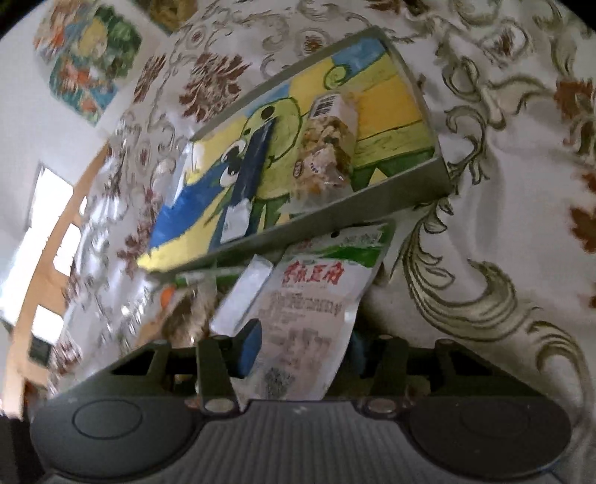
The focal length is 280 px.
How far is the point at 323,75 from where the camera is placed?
0.949 feet

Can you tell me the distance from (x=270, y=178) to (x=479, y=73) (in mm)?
224

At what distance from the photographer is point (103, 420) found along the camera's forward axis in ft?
0.139

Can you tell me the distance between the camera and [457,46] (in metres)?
0.153

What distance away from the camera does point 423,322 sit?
0.117 metres

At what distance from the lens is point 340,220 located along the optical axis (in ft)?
0.610

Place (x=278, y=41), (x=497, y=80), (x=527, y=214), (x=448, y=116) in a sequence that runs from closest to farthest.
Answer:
(x=527, y=214), (x=497, y=80), (x=448, y=116), (x=278, y=41)

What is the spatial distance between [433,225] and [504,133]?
8.3 cm

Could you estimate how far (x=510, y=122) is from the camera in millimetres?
124

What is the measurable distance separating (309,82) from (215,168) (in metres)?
0.182

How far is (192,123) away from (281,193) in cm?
31.4

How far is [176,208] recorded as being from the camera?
0.372 metres

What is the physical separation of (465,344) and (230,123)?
1.380 ft

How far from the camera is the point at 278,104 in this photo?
1.087ft

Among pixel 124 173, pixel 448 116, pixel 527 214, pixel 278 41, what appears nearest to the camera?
pixel 527 214

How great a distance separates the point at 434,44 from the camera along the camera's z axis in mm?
203

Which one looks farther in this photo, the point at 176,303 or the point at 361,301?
the point at 176,303

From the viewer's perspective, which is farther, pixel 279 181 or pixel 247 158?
pixel 247 158

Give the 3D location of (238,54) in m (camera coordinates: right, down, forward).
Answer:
(-0.112, -0.363, 0.383)

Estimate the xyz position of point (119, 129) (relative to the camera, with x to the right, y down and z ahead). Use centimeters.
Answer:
(-55.5, -39.6, 63.9)

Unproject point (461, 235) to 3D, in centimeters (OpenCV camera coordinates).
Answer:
(8.3, -1.2, 12.6)

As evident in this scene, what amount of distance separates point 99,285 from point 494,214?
0.543 meters

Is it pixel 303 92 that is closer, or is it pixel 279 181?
pixel 279 181
